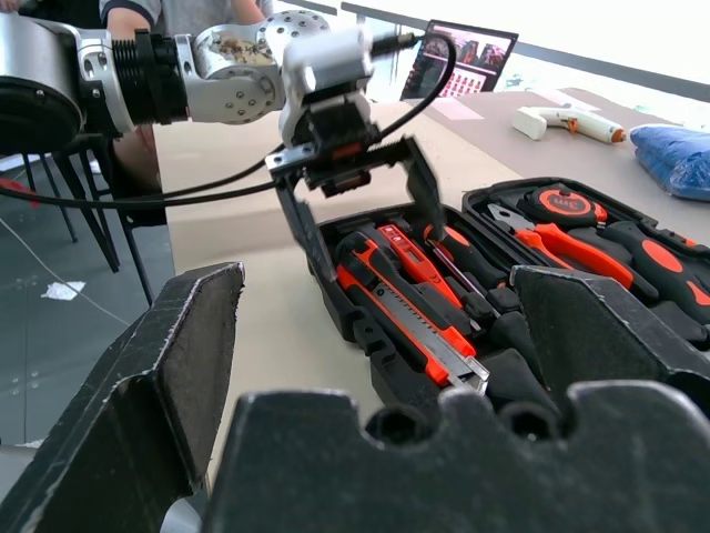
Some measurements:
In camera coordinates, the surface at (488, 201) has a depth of 411 millimeters.
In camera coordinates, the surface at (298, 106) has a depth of 250 millimeters.
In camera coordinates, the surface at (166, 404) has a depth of 60 millimeters.
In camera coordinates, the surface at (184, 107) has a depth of 309 millimeters.
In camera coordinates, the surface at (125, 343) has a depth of 63 millimeters.
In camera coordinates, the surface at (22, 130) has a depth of 264 millimeters.
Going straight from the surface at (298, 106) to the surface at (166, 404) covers 220 millimeters.
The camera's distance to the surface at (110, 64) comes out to 278 millimeters.
